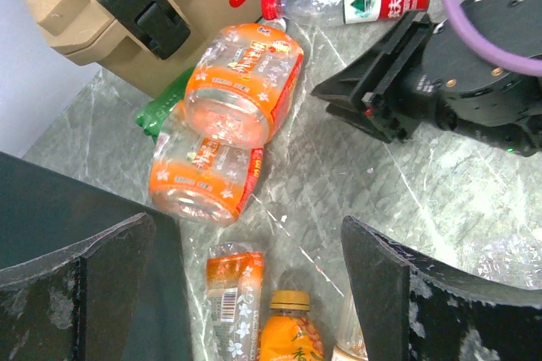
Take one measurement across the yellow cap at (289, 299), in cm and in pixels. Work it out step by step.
Physical size ~ 3.7 cm
Opposite edges: (272, 299), (309, 301)
Size in the image = sqrt((309 - 272)**2 + (301 - 299)**2) = 37 px
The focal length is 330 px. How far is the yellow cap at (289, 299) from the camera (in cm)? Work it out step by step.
Distance from the camera = focal length * physical size / size in the image = 330 * 3.7 / 37 = 33.0 cm
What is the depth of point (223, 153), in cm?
34.7
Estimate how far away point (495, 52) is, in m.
0.164
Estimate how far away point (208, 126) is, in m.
0.335
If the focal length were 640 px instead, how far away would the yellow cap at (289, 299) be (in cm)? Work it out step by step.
Distance from the camera = focal length * physical size / size in the image = 640 * 3.7 / 37 = 64.0 cm
